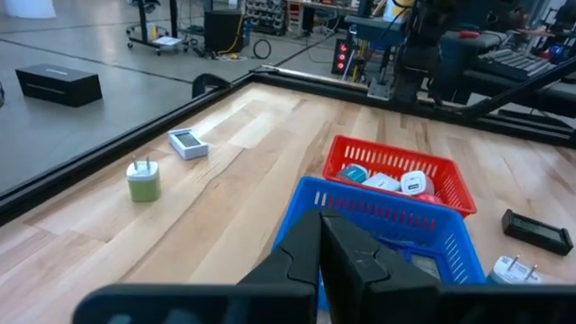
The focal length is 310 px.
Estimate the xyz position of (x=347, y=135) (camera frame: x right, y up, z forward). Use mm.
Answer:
(105, 47, 549)

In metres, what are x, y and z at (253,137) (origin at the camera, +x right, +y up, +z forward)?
(-0.056, 0.040, 0.496)

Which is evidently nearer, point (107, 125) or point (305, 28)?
point (107, 125)

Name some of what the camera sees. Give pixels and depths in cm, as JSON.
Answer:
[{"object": "blue tray", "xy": [392, 230], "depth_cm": 30.0}]

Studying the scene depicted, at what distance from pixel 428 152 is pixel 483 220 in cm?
17.6

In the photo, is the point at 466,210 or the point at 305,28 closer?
the point at 466,210

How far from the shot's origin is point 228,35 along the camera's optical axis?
416.5 cm

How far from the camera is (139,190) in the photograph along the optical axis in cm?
32.0

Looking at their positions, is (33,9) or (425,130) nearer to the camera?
(425,130)

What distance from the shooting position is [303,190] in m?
0.290

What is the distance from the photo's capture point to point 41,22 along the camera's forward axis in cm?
453.8

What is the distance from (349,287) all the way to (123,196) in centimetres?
33.0

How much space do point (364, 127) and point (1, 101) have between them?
296.8cm

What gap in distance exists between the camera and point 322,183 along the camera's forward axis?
297 mm

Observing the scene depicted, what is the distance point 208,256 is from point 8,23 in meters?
6.066

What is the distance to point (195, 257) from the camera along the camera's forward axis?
275mm

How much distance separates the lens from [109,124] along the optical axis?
7.330 ft

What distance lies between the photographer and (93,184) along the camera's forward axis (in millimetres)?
345
